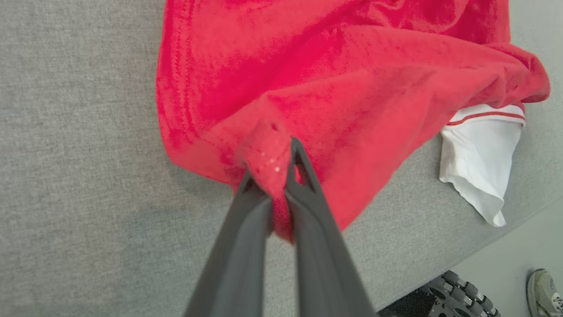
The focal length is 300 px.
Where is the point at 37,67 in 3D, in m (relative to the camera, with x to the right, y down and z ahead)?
(-0.129, -0.048, 0.149)

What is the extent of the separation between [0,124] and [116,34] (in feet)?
0.249

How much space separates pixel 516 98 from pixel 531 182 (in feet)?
0.445

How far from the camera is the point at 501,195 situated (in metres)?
0.305

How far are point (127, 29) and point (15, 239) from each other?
12.6 centimetres

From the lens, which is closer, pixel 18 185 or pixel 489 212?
pixel 18 185

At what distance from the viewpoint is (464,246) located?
0.295m

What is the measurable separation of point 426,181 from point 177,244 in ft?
0.692

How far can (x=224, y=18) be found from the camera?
0.557 ft

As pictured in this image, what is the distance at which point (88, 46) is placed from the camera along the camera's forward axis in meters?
0.161

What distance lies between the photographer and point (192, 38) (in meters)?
0.158

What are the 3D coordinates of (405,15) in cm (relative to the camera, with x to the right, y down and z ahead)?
(10.8, -12.5, 25.6)

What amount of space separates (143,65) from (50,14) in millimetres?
55

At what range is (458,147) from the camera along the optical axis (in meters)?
0.272

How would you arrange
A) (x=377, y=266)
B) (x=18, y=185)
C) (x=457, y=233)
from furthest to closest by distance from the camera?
(x=457, y=233)
(x=377, y=266)
(x=18, y=185)

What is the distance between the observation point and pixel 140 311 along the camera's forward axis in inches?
6.56

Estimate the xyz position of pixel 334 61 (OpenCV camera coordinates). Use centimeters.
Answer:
(3.9, -7.1, 21.7)

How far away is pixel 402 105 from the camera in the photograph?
149 mm

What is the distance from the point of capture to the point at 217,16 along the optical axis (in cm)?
16.7

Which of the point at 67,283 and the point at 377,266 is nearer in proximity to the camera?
the point at 67,283

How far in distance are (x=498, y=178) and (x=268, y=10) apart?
28.3cm

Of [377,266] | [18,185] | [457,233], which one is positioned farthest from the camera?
[457,233]

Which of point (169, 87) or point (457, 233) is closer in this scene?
point (169, 87)
